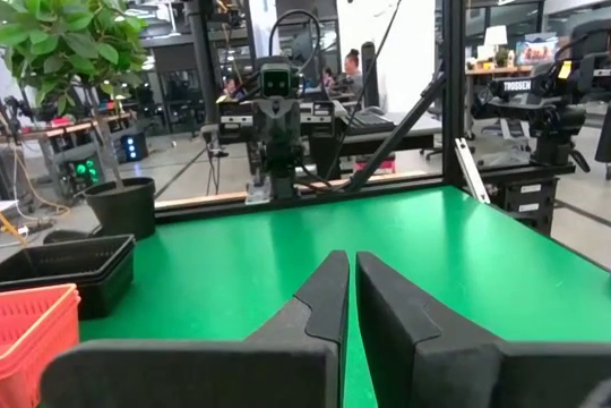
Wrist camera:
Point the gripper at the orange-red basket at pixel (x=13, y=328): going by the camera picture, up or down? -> Down.
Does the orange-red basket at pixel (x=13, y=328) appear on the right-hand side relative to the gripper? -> No.
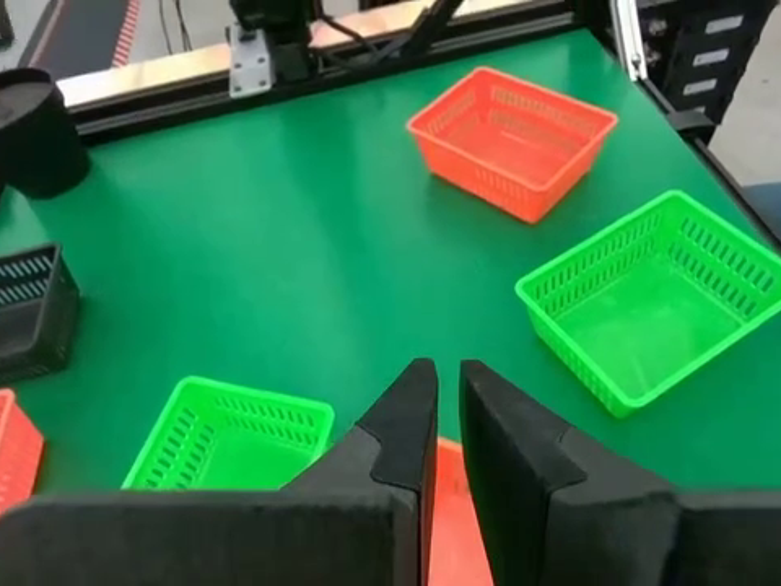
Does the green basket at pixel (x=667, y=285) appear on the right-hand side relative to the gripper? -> Yes.
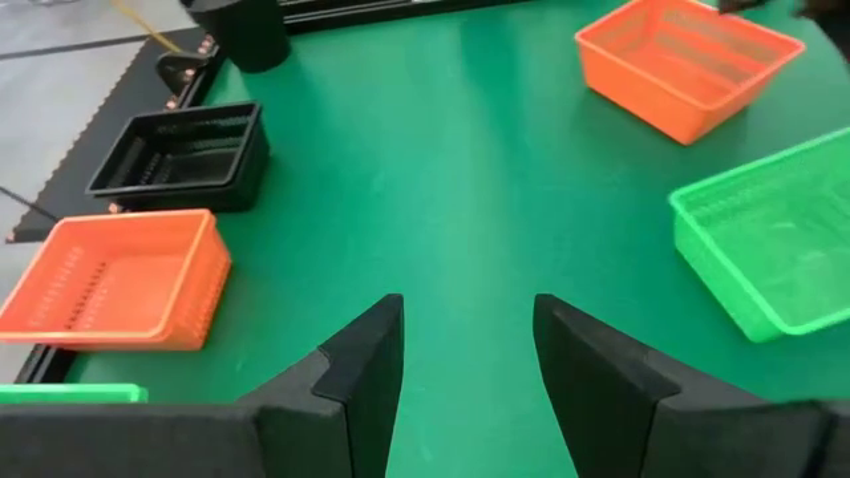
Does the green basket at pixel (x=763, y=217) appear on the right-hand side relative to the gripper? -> Yes.
